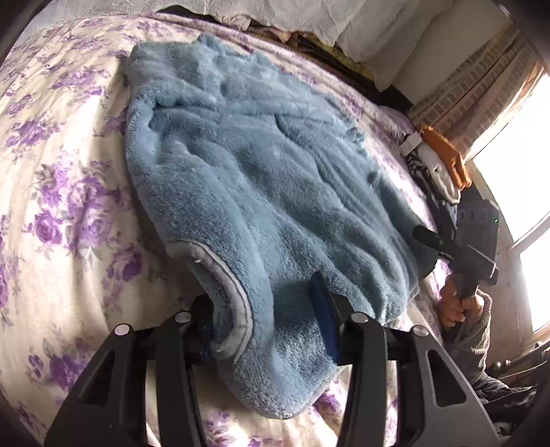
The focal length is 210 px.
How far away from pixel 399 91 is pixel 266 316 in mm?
1177

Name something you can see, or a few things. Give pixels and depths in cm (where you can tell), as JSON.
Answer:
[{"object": "bright window", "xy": [515, 171]}, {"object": "fluffy blue garment", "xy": [257, 178], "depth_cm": 14.7}, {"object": "curtain", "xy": [481, 89]}]

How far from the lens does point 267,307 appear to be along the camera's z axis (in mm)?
91

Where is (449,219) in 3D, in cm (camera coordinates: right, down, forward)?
(40.8, -1.6, 36.0)

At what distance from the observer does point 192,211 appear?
0.091 metres

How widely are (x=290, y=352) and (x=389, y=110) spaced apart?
91.1 cm

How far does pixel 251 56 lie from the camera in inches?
10.82

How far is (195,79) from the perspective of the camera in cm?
15.9

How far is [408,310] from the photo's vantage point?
0.615ft

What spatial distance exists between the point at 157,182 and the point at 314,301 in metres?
0.103

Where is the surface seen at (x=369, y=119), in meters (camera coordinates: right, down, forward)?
(0.264, -0.289, 0.480)

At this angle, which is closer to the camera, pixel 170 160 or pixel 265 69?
pixel 170 160

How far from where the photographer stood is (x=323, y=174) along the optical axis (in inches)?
7.54

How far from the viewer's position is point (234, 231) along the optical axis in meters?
0.094

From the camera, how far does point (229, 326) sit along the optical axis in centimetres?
7.9

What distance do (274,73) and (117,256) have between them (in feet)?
0.982

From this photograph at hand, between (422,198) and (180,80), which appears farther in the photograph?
(422,198)

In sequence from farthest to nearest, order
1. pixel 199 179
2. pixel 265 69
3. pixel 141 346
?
1. pixel 265 69
2. pixel 199 179
3. pixel 141 346
